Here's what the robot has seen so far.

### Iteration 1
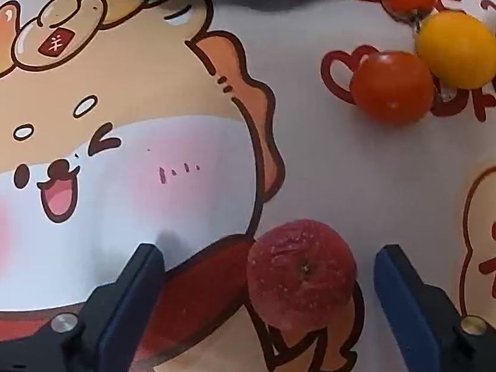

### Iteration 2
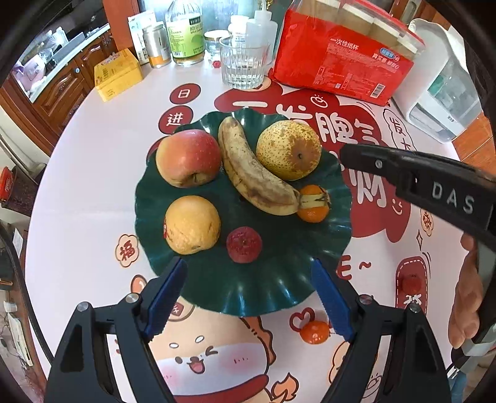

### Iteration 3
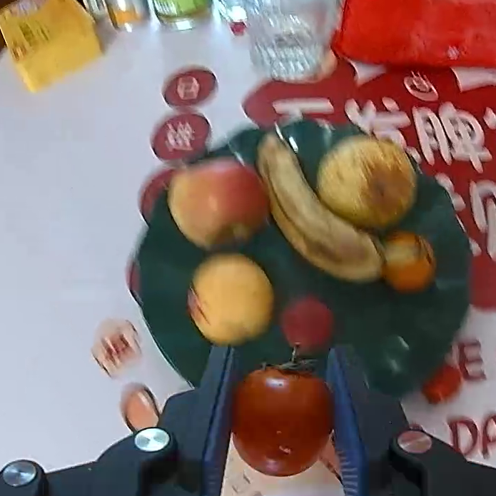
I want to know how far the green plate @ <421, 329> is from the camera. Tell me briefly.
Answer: It's 0.289 m away.

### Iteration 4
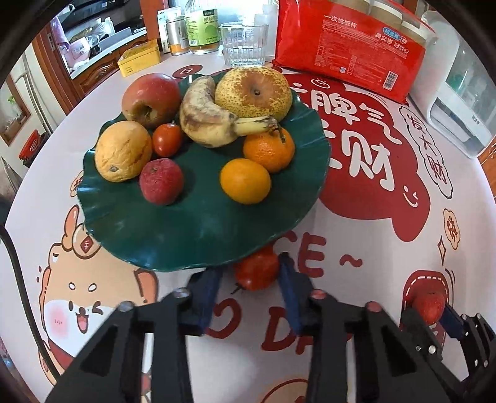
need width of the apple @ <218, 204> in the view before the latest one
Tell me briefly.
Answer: About 0.066 m.
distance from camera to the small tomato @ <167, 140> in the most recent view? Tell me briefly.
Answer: 0.142 m.
